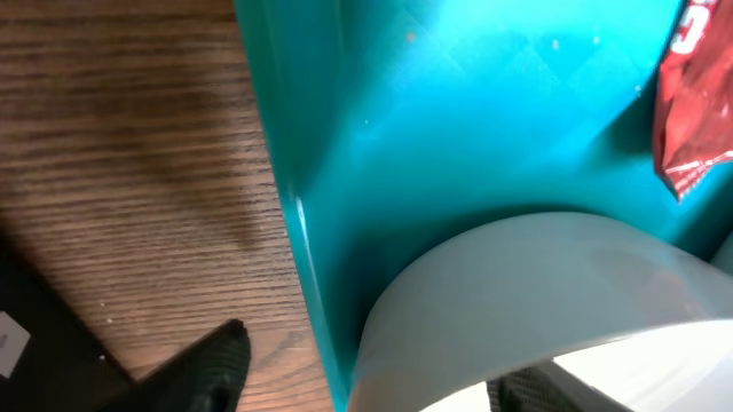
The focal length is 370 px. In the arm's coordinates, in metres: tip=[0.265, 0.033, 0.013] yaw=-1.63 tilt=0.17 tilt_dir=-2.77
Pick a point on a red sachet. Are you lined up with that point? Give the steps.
Red sachet: at (693, 110)
Where the gripper would land: (363, 338)
Error right in the image ≈ 0.069 m
Error up in the image ≈ 0.056 m
Image right, in the arm's axes = (cos(yaw), sin(yaw)) = (cos(-1.63), sin(-1.63)) = (-0.059, -0.998)
Image up, in the arm's axes = (-sin(yaw), cos(yaw)) = (0.998, -0.059)
Move = error right × image right + error up × image up = 0.069 × (-0.059, -0.998) + 0.056 × (0.998, -0.059) = (0.052, -0.072) m
Goal = tip + move = (0.265, 0.033) + (0.052, -0.072) = (0.317, -0.039) m
Distance to move = √(0.052² + (-0.072)²) = 0.089 m
Lined up (within 0.02 m)? 0.089 ≥ 0.02, so no
